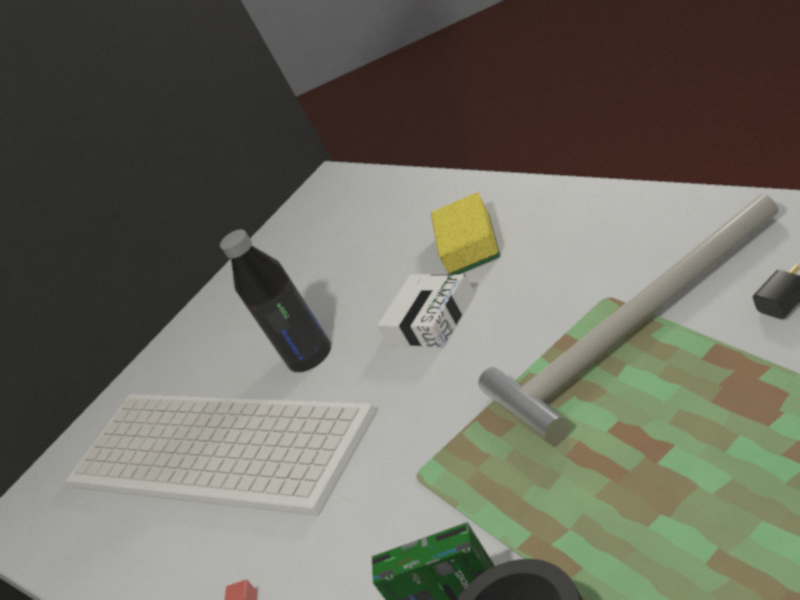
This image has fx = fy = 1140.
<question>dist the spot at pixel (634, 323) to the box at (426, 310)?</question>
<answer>23.1 cm.</answer>
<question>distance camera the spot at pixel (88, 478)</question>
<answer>124.8 cm.</answer>
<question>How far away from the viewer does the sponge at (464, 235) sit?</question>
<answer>124.8 cm.</answer>
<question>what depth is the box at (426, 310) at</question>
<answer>118.2 cm.</answer>
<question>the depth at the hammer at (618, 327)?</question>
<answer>104.6 cm.</answer>
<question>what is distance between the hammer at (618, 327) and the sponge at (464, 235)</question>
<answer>25.9 cm.</answer>
